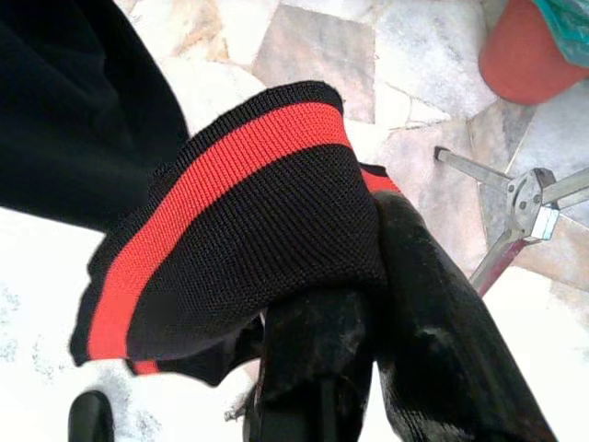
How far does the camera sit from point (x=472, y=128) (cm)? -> 81.8
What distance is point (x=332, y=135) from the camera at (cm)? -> 7.0
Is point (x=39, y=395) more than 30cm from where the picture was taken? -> Yes
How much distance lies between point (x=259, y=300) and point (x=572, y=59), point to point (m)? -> 0.792
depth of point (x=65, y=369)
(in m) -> 0.671
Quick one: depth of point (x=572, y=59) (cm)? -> 63.1
